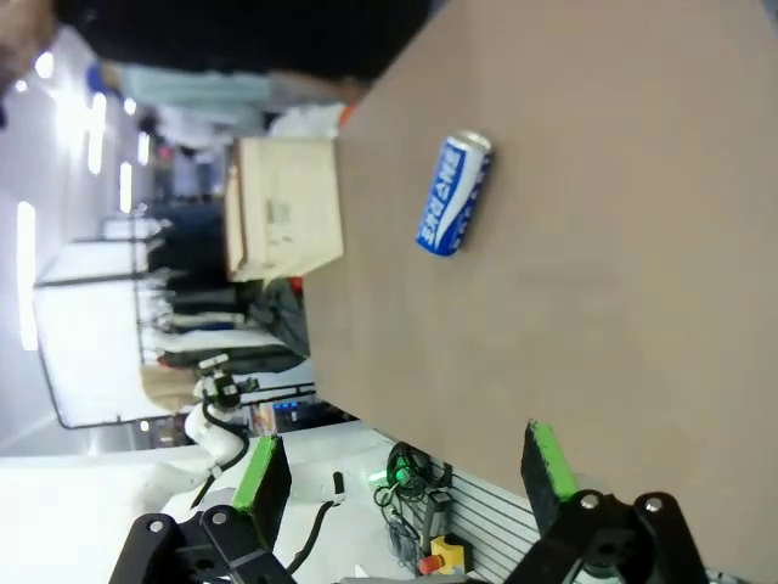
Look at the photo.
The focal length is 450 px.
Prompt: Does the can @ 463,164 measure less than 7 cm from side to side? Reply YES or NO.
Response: YES.

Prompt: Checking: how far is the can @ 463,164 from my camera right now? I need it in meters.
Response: 0.439 m.

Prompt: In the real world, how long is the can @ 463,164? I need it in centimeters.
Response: 14.2 cm.

